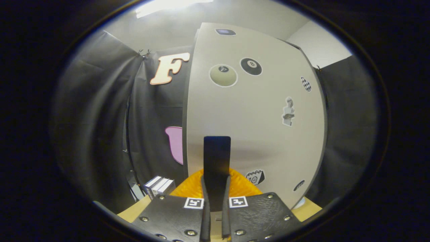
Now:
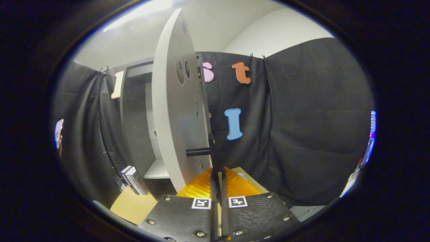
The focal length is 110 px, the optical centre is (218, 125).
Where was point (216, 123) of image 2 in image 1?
hidden
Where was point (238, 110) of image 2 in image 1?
hidden
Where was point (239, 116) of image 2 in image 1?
hidden
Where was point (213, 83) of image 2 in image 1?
hidden
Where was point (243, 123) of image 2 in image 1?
hidden
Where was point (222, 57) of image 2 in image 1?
hidden
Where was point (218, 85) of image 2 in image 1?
hidden
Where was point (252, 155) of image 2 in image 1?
hidden
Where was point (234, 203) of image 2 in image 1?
on the gripper
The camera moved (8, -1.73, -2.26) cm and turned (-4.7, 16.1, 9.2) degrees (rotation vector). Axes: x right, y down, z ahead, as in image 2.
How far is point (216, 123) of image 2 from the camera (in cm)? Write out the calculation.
In image 1: hidden, so can't triangulate
Depth by eye ≈ 100.4 cm
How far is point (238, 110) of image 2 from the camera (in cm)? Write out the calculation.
In image 1: hidden, so can't triangulate
Depth by eye ≈ 102.2 cm
